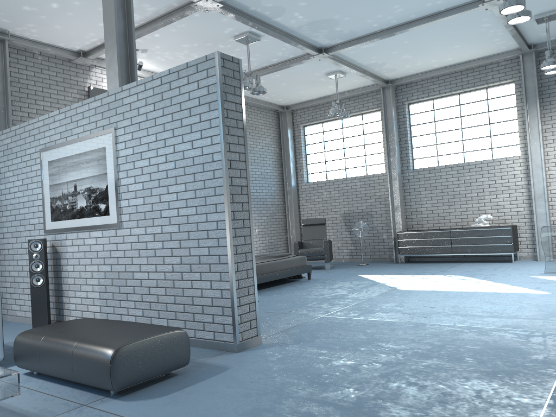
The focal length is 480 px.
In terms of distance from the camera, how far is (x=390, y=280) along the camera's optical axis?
7693 mm

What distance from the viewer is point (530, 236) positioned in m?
9.20

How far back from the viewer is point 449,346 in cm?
368

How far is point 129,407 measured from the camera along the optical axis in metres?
2.86

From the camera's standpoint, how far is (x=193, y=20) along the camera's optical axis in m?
6.86

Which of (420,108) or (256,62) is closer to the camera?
(256,62)

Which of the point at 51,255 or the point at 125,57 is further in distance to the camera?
the point at 51,255

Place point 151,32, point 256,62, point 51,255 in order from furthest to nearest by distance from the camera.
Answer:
point 256,62, point 151,32, point 51,255

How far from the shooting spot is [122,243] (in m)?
4.83

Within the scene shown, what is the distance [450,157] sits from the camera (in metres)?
10.3

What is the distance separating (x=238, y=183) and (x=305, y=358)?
4.99ft

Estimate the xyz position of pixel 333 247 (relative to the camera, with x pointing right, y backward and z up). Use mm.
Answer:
(1348, -11776, -949)

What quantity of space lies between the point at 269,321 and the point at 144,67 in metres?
5.63

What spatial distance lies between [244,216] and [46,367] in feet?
6.12

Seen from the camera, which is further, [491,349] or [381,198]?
[381,198]

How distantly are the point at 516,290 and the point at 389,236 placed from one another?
16.4 ft

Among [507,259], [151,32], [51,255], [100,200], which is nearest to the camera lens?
[100,200]

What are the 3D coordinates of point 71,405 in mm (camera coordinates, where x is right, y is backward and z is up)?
(-1270, -2959, -1213)

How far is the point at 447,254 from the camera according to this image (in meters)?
9.60

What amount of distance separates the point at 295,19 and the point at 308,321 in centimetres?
447

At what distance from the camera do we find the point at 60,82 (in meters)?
7.68

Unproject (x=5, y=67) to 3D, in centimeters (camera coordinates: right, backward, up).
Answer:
(-384, -677, 199)

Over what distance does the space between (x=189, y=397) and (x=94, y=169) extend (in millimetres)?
2978
